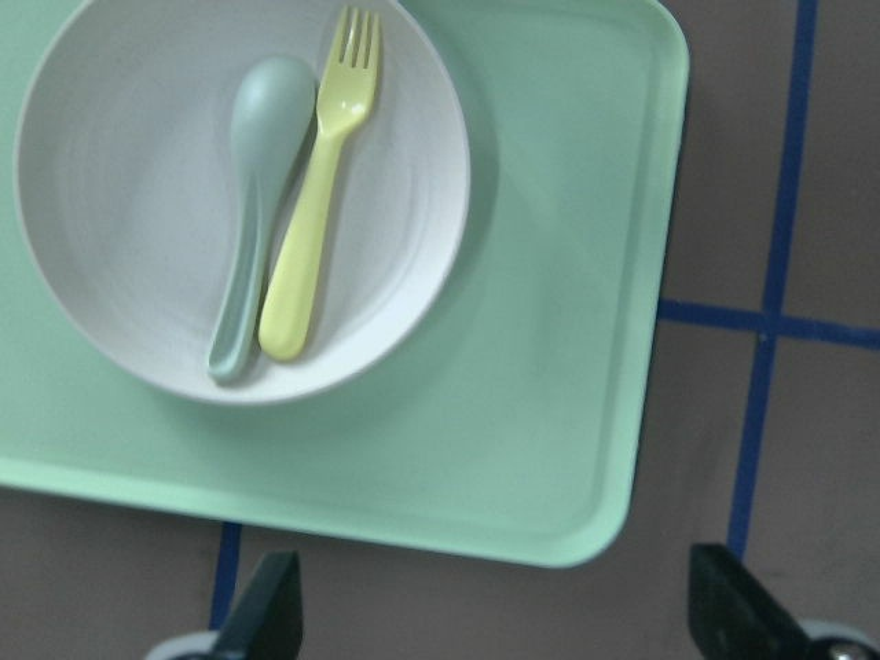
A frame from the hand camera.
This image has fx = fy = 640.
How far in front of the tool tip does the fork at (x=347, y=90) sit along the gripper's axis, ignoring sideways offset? 15.3 cm
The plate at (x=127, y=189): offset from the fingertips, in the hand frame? Left 16.3 cm, up 11.0 cm, forward 15.1 cm
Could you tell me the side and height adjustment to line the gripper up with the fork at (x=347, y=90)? Left 5.8 cm, up 15.5 cm
